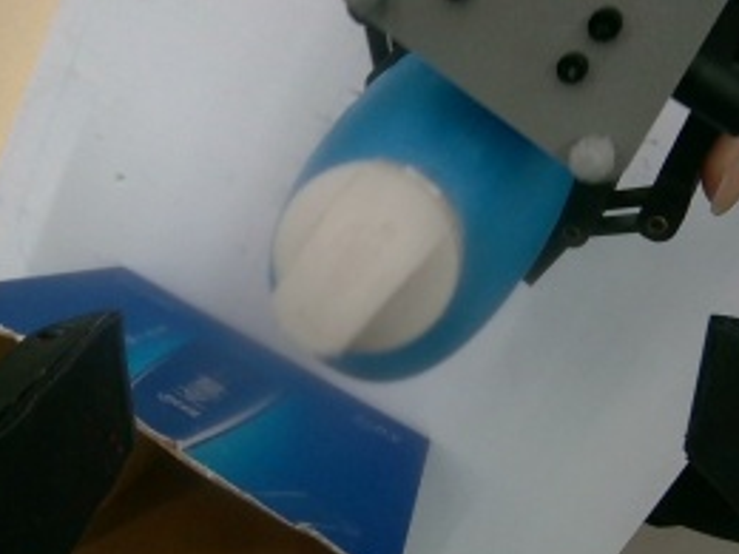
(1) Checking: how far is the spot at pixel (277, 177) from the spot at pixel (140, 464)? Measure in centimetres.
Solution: 20.5 centimeters.
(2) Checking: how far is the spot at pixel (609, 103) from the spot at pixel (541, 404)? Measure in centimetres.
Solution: 31.9 centimeters.
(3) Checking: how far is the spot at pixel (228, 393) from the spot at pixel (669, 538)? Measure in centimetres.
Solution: 96.9 centimeters.
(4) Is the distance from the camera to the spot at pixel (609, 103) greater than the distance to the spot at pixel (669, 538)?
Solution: No.
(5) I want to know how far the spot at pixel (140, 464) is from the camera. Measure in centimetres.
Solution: 38.5 centimeters.
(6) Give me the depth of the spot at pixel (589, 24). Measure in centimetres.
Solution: 9.7 centimeters.
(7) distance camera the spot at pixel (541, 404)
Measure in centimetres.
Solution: 39.4 centimeters.
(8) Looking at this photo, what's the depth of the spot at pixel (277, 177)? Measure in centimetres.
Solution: 40.5 centimeters.
